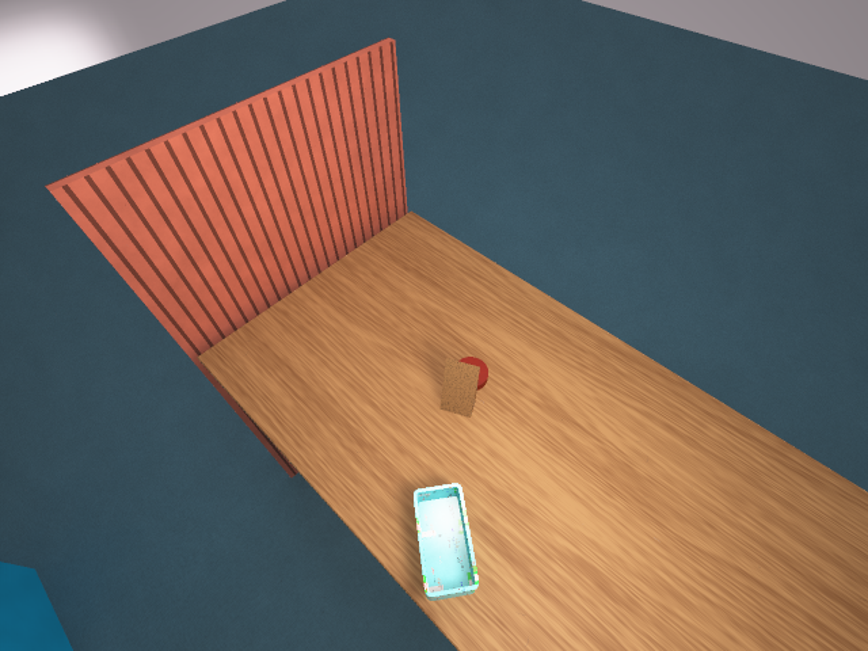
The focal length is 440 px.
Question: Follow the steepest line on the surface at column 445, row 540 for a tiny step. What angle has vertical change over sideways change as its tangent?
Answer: 0°

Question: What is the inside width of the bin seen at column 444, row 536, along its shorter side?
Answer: 0.069 m

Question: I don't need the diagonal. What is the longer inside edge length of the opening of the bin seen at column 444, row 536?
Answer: 0.141 m

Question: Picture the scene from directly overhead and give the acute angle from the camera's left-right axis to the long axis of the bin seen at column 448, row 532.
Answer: 81°

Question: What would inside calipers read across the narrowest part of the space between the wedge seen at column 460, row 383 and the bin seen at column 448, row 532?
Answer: 0.146 m

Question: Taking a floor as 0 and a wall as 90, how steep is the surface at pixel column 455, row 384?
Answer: 75°

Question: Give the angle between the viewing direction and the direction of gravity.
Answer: 37°

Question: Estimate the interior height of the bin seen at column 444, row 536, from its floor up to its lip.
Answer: 0.055 m

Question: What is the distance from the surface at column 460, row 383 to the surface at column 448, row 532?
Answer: 0.249 m

